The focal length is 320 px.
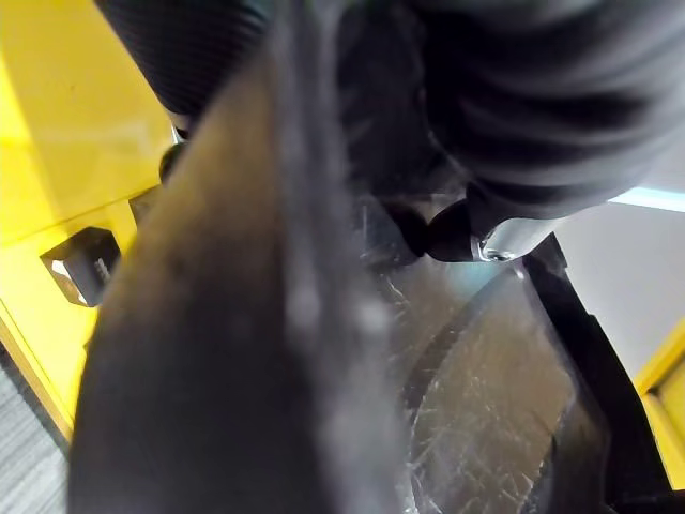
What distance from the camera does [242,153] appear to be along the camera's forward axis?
0.066 metres

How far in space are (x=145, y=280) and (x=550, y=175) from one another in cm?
7.6

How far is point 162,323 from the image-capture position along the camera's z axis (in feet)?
0.198

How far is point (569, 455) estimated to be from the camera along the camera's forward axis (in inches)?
3.88

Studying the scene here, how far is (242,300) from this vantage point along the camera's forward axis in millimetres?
62

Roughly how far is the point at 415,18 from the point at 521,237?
4.8 cm

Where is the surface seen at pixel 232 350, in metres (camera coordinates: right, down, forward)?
(-0.021, 0.015, 0.058)

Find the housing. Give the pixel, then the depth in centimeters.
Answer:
(246,353), 5.8 centimeters

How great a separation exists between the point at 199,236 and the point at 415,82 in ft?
0.181

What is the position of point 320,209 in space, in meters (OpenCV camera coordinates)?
(-0.007, -0.014, 0.075)

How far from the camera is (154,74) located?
0.065 m

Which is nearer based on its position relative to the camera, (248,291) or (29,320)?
(248,291)

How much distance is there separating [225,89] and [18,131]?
592 mm

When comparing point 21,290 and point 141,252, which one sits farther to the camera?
point 21,290

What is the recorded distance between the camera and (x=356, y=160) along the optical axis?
0.082m

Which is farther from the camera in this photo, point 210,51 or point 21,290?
point 21,290

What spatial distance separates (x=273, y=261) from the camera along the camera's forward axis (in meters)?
0.064

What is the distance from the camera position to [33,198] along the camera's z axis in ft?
1.569
